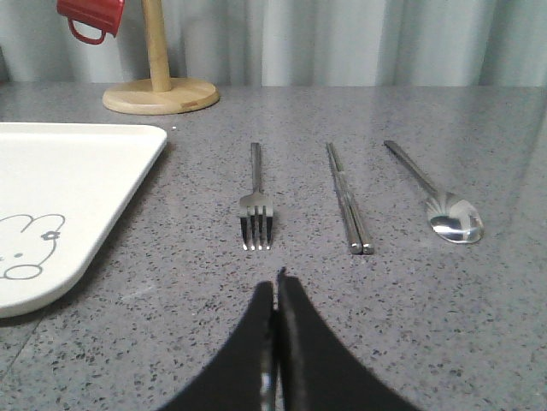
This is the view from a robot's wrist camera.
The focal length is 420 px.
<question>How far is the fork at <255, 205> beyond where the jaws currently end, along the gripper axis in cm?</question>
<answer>17.2 cm</answer>
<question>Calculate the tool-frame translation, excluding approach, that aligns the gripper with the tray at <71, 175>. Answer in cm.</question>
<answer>17.3 cm to the left; 3.9 cm down</answer>
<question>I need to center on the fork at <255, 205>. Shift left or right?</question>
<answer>left</answer>
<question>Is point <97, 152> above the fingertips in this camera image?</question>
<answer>yes</answer>
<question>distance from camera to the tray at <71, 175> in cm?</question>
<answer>35.7 cm</answer>
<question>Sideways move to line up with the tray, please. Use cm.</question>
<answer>17.3 cm to the left</answer>
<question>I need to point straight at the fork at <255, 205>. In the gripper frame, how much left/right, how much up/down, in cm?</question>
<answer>1.5 cm to the left; 3.8 cm down</answer>
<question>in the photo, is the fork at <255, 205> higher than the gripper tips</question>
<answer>yes</answer>
